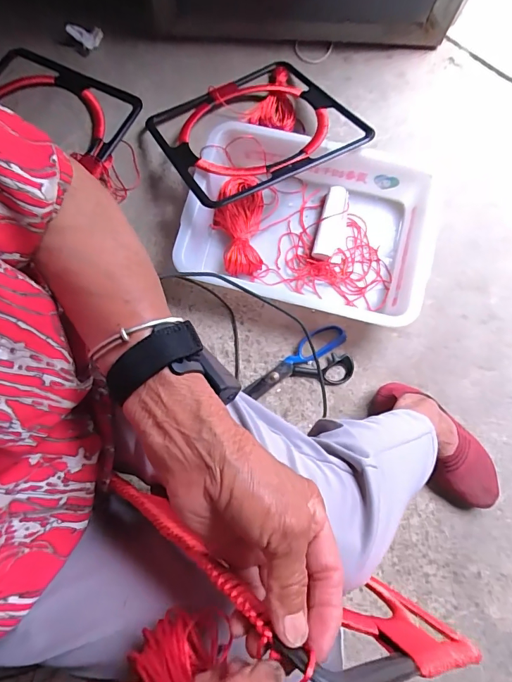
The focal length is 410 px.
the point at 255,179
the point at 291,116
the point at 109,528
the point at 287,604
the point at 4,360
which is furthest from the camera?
the point at 291,116

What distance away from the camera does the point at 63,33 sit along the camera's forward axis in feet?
2.957

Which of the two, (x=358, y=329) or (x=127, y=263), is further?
(x=358, y=329)

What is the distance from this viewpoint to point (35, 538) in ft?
1.021

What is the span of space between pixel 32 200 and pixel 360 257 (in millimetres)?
621

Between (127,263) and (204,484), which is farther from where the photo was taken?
(127,263)

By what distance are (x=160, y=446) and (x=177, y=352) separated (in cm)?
5.5

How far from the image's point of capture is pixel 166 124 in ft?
2.803

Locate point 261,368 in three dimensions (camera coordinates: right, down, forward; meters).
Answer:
(0.009, 0.049, 0.741)

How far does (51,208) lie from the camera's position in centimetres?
24.7

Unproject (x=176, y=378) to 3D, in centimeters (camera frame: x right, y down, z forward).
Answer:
(-4.7, 2.2, 23.9)

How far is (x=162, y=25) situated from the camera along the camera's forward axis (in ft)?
2.991

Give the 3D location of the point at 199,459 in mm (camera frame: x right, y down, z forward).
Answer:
(-32, 66, 227)

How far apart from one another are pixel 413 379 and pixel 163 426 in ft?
1.959

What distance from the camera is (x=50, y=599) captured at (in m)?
0.309

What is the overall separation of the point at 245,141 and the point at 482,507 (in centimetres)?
74.9

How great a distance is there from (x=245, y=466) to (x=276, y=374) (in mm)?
497

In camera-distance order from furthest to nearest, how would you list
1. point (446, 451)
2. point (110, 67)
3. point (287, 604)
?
1. point (110, 67)
2. point (446, 451)
3. point (287, 604)

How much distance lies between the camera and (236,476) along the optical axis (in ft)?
0.718

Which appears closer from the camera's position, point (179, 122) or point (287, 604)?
point (287, 604)

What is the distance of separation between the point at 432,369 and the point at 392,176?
0.356 metres

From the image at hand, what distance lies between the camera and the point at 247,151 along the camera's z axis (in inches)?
30.08

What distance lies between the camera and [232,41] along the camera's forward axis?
0.908 m
